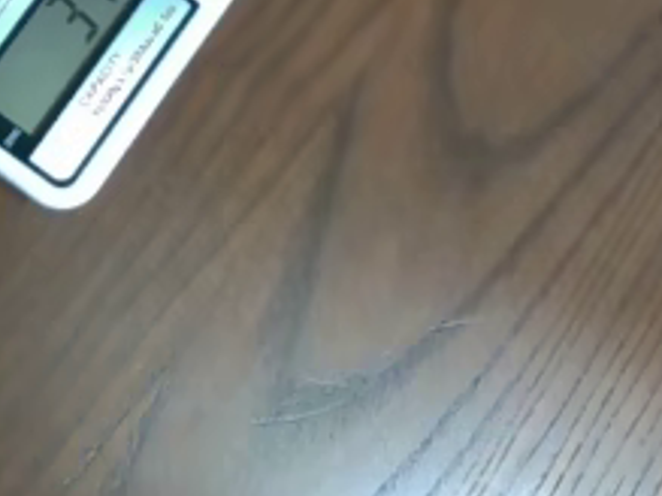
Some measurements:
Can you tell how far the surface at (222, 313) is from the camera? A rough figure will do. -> 30 centimetres.
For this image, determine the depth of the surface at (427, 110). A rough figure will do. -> 32 centimetres.
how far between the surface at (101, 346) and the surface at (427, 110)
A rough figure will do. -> 13 centimetres.
